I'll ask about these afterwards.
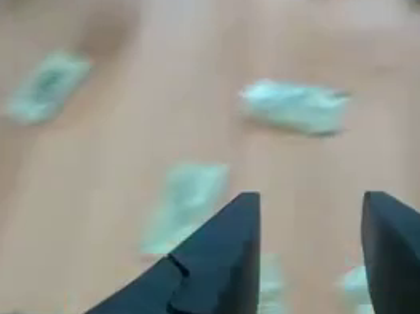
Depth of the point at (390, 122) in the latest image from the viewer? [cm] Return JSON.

{"estimate_cm": 31.8}

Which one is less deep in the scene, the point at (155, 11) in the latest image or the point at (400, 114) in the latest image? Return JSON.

{"estimate": "point at (400, 114) in the latest image"}

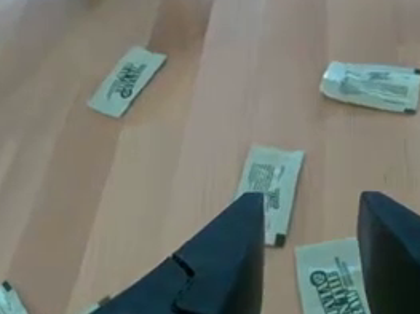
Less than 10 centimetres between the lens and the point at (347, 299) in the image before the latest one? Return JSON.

{"estimate": false}

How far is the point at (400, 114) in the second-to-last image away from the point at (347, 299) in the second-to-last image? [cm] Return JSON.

{"estimate_cm": 12.7}

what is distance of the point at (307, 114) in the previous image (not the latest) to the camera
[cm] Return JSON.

{"estimate_cm": 32.9}

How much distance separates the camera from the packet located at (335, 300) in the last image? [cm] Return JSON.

{"estimate_cm": 25.6}

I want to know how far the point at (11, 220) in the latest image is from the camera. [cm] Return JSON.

{"estimate_cm": 34.5}

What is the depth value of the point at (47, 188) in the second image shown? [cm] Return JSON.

{"estimate_cm": 35.2}

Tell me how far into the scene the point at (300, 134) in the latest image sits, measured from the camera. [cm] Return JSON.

{"estimate_cm": 31.7}

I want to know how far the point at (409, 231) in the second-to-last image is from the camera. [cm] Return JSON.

{"estimate_cm": 8.3}

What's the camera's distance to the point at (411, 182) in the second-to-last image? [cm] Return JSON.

{"estimate_cm": 29.1}

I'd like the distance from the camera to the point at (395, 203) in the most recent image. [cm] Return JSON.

{"estimate_cm": 9.8}

